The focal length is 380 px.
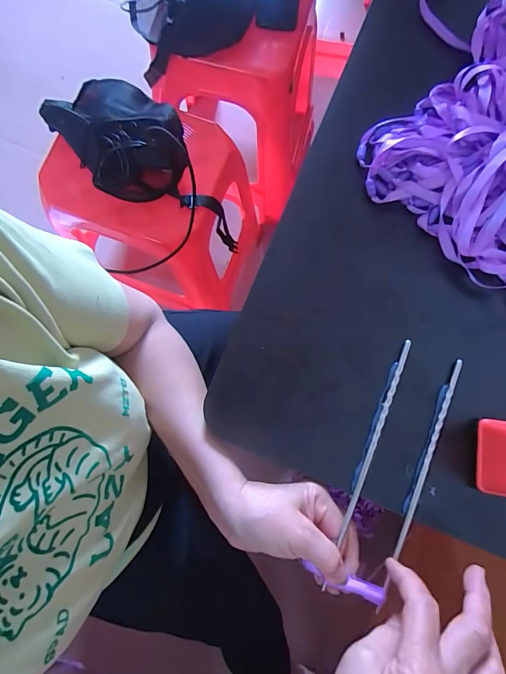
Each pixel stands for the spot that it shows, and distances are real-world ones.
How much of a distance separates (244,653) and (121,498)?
1.757 ft

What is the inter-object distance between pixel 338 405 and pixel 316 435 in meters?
0.033

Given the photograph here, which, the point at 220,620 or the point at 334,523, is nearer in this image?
the point at 334,523

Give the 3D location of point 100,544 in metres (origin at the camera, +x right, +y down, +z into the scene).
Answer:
(-0.117, 0.160, 0.294)

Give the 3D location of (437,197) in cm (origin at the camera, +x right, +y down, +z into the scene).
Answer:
(17.4, -13.2, 36.1)

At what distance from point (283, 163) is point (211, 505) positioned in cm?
89.6

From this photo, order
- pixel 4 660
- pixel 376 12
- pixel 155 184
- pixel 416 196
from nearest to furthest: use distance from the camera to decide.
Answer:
pixel 4 660 < pixel 416 196 < pixel 376 12 < pixel 155 184

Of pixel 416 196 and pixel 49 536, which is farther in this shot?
pixel 416 196

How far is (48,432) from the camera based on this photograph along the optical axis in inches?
9.60

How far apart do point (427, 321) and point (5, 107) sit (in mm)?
1994

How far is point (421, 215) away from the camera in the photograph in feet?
1.212

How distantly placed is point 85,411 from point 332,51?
1.284 meters

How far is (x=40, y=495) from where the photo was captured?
0.232 meters

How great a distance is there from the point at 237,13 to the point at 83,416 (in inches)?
35.02

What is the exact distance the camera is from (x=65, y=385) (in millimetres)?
243

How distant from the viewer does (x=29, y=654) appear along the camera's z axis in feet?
0.786

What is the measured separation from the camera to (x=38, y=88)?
160.4cm

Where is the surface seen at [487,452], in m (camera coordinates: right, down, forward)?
(0.193, 0.095, 0.315)

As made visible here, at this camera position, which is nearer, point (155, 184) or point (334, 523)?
point (334, 523)

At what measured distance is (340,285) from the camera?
0.355 meters

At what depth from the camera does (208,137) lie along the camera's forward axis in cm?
71.8

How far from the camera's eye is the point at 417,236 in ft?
1.225

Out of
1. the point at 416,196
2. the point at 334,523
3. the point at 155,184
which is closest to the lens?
the point at 334,523
